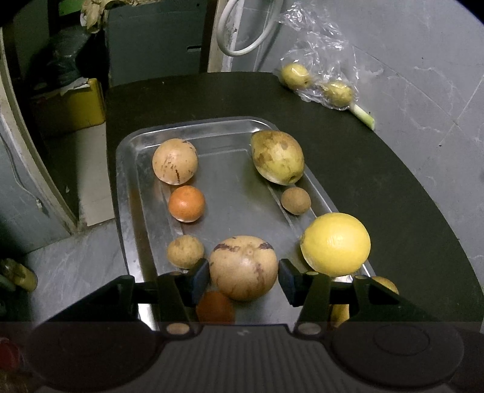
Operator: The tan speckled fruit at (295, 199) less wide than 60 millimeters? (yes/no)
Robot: yes
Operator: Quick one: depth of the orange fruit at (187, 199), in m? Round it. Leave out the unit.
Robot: 0.19
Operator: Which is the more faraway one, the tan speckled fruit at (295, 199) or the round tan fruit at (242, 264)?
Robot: tan speckled fruit
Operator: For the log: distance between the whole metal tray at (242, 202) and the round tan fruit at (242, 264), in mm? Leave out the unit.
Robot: 94
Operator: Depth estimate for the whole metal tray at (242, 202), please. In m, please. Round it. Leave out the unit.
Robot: 0.23
